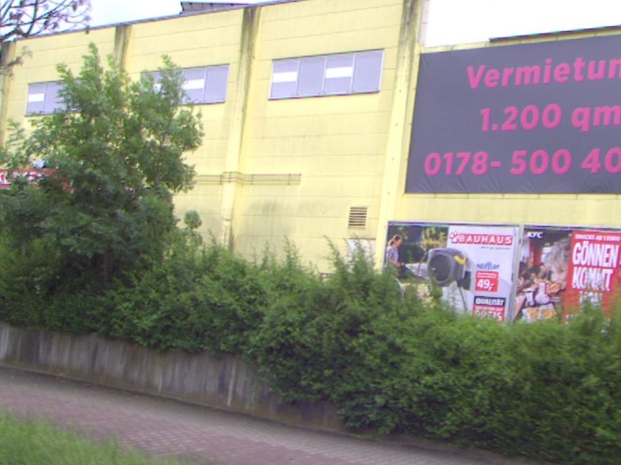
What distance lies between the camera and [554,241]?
751 inches

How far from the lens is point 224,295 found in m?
13.6

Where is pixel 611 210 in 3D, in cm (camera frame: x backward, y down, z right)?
(-2043, -51, 775)

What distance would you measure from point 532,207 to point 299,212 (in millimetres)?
7471

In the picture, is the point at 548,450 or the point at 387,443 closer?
the point at 548,450

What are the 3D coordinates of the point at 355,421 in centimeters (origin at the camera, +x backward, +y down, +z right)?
(-1167, 276, 69)

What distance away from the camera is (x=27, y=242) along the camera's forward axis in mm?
14757

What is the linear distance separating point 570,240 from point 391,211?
19.4ft

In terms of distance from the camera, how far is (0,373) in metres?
15.0

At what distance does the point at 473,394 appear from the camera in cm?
1094

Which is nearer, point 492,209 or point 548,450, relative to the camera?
point 548,450

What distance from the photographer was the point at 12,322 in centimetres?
1624

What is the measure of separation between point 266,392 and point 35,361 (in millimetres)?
5695

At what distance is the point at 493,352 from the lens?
35.9 feet

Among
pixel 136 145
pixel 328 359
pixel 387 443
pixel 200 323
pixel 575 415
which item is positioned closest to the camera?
pixel 575 415

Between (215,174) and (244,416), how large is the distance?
1580 centimetres

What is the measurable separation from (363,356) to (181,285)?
3.99 metres

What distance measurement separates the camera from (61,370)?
15.4m

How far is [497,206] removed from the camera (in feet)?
72.3

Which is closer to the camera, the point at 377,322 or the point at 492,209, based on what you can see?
the point at 377,322

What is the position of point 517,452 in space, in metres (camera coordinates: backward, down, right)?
(-10.45, 2.89, 2.84)

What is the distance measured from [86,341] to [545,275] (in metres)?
10.8

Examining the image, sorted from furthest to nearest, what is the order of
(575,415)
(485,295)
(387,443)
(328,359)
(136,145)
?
(485,295), (136,145), (328,359), (387,443), (575,415)
